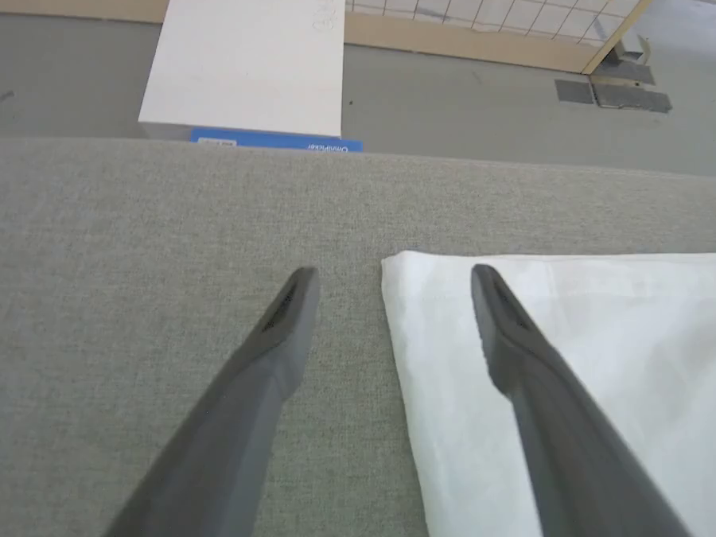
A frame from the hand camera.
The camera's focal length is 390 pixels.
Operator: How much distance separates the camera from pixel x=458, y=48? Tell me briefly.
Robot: 65 cm or so.
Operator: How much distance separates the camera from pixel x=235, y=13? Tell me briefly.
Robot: 48 cm or so.
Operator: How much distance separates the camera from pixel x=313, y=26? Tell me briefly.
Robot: 49 cm or so.
